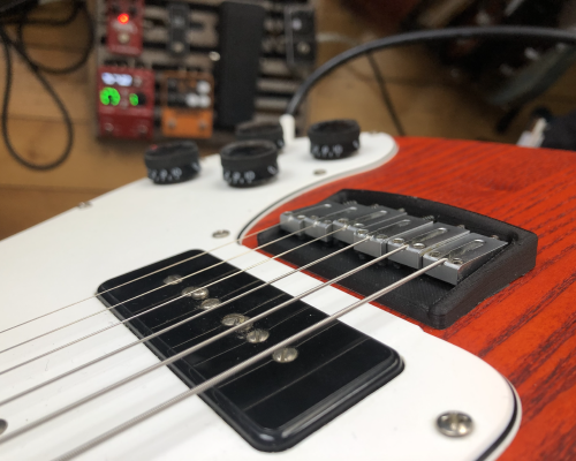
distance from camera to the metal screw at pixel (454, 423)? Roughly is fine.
117 mm, roughly.
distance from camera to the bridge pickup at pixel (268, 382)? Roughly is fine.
124 mm, roughly.
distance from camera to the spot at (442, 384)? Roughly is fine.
124 mm, roughly.
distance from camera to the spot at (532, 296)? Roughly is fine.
141 mm, roughly.
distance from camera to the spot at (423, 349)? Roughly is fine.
130 mm, roughly.
